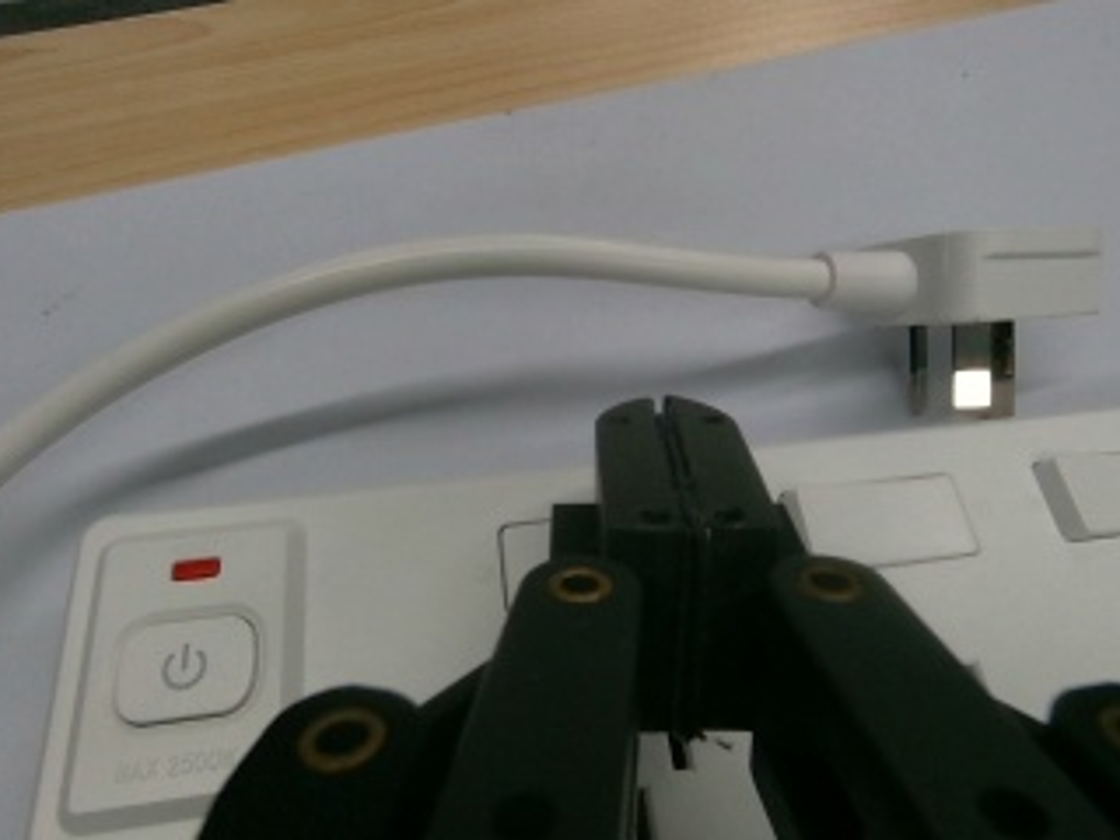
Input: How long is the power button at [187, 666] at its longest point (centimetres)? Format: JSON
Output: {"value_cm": 1.8}
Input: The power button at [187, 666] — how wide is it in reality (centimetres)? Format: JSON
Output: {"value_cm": 1.3}
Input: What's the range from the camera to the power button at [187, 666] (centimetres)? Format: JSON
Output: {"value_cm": 10.2}
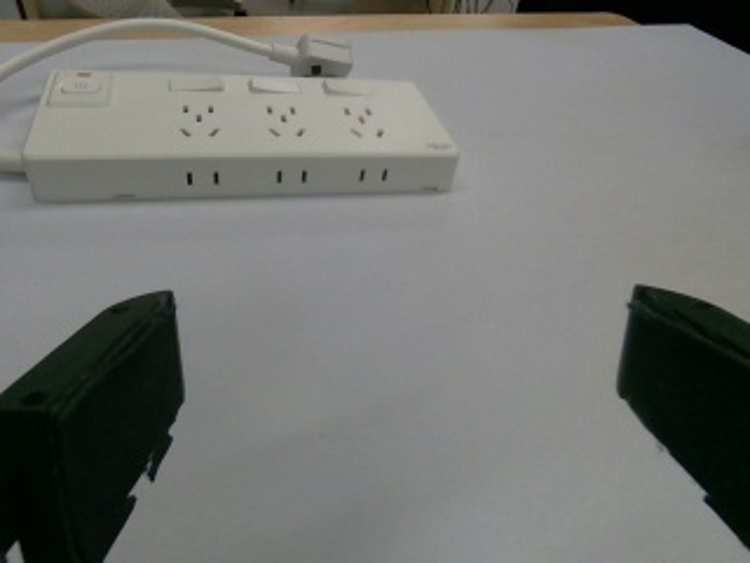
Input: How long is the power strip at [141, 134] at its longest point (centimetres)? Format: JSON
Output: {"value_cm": 21.1}
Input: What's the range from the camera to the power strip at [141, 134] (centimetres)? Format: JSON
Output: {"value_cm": 24.5}
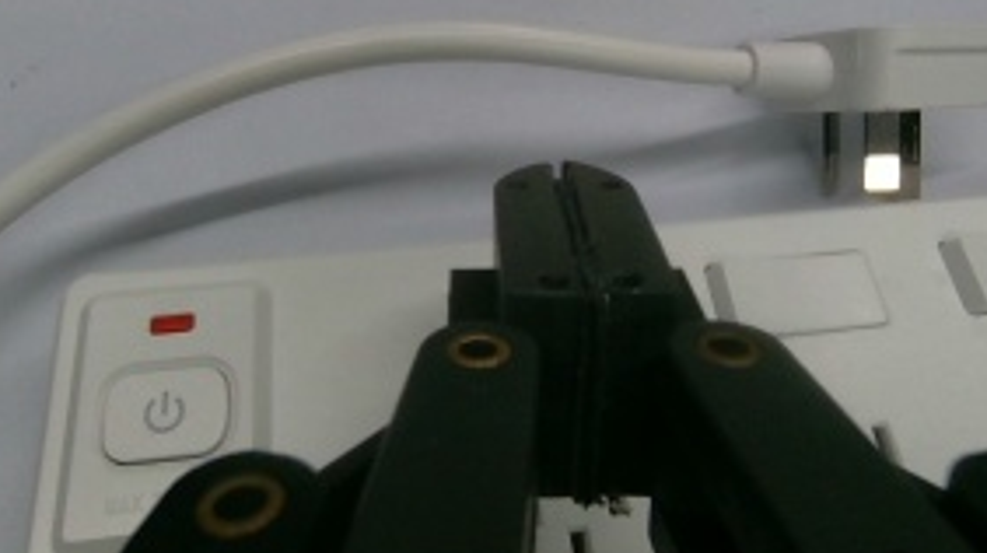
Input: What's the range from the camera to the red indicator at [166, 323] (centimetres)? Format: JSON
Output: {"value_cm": 11.8}
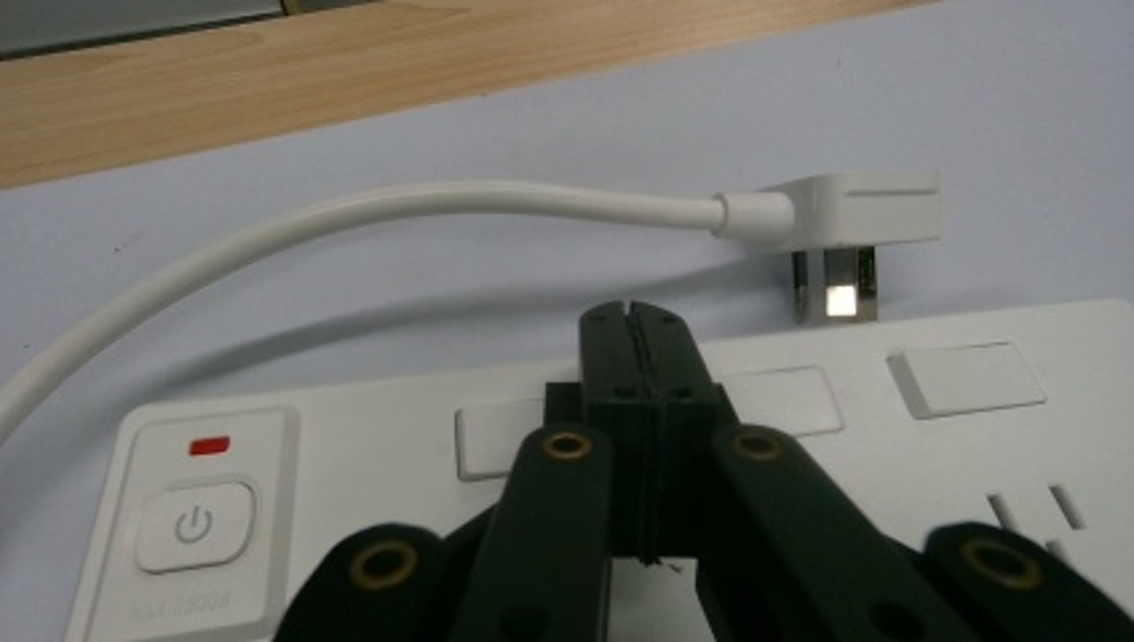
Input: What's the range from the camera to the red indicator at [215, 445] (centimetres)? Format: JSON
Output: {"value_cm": 10.3}
